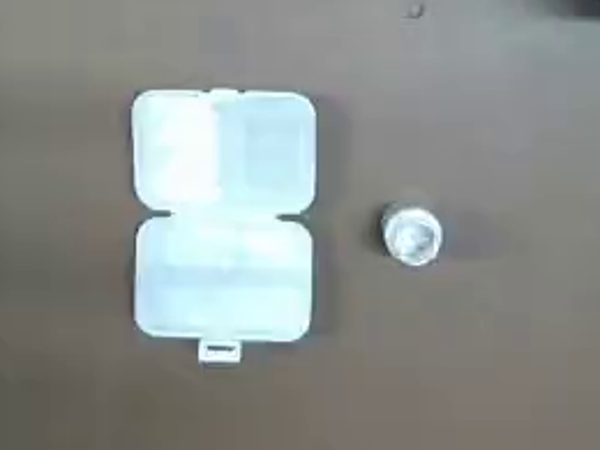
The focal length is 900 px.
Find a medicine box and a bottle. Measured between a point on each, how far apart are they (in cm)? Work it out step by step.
Medicine box: at (225, 215), depth ~ 55.2 cm
Bottle: at (409, 234), depth ~ 53.0 cm
Offset in the image plane ~ 11.1 cm
Depth offset = 55.2 - 53.0 = 2.2 cm
Distance = sqrt(offset in the image plane**2 + depth offset**2) = sqrt(11.1**2 + 2.2**2) = 11.3 cm
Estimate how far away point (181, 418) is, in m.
0.598
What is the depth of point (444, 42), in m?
0.536
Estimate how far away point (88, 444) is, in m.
0.606
